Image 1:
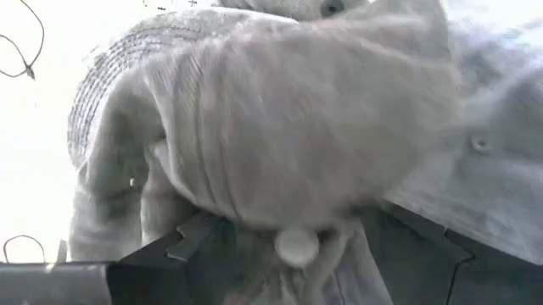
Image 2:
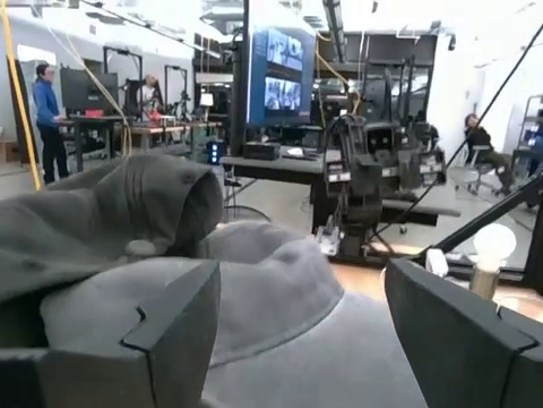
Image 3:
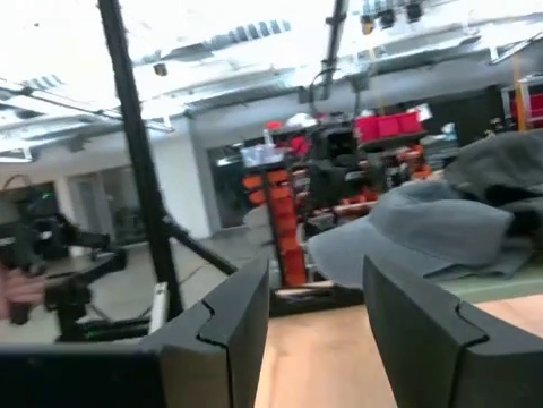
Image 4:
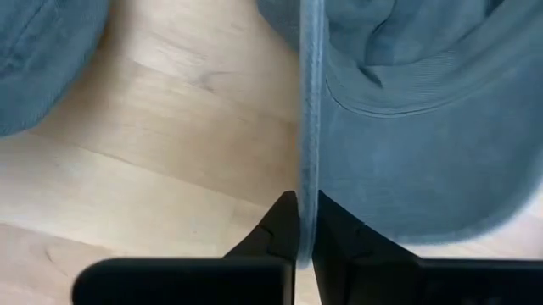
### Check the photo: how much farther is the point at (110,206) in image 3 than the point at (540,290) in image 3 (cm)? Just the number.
495.0

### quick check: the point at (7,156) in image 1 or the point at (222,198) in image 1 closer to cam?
point at (222,198) in image 1

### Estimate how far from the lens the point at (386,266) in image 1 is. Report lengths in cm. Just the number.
8.7

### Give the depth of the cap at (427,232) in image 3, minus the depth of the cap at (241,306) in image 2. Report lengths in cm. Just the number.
18.2

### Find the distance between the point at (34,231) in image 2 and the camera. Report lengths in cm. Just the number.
16.5

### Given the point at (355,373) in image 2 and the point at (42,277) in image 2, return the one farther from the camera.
point at (355,373) in image 2

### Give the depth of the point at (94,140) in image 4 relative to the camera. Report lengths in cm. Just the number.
13.2

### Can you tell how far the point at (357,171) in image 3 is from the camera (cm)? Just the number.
59.1

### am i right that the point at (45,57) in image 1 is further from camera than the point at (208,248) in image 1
Yep

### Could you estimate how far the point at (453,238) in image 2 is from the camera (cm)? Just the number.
74.0

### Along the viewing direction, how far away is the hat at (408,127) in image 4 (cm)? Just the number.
14.3

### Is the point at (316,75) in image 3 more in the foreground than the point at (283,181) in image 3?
Nope

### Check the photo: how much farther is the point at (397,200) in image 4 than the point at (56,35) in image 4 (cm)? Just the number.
4.2

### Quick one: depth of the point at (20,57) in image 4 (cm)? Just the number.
10.4

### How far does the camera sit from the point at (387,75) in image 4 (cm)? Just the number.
13.6

